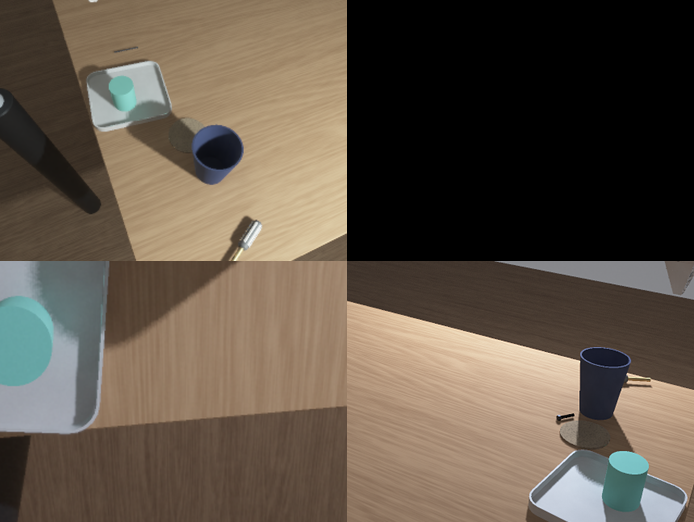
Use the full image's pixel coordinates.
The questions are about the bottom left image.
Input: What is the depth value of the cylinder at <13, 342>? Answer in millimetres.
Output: Roughly 320 millimetres
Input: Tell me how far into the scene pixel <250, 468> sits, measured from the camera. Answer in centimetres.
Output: Roughly 147.6 centimetres
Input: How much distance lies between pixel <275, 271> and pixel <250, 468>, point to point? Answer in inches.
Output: Roughly 43.9 inches
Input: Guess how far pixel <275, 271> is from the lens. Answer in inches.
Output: Roughly 16.2 inches
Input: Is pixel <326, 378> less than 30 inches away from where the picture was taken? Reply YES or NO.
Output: YES
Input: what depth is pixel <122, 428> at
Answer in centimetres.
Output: Roughly 136.4 centimetres
